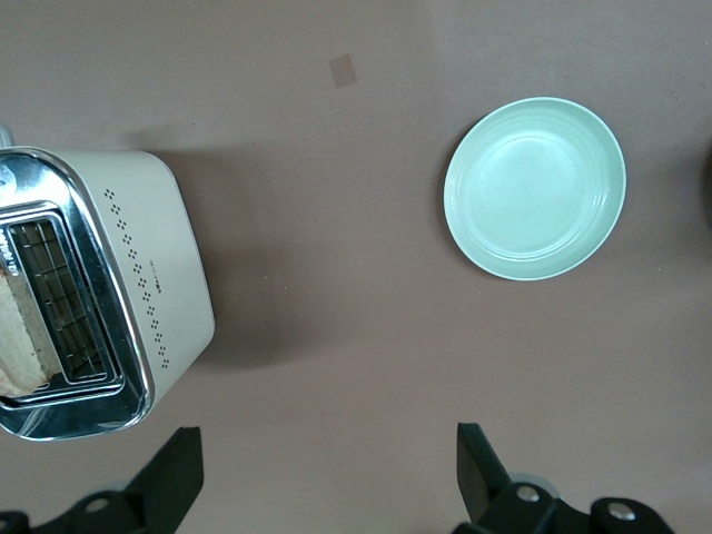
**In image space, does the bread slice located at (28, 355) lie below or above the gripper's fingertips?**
above

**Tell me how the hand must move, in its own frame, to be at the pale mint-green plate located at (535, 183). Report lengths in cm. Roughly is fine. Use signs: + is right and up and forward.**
[21, 13, 34]

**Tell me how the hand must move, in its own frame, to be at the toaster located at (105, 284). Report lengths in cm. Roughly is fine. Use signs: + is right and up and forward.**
[-19, 4, 18]

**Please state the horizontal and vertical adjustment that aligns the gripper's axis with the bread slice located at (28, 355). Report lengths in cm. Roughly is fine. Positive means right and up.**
[-26, -2]

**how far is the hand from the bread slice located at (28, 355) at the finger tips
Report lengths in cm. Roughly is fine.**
32

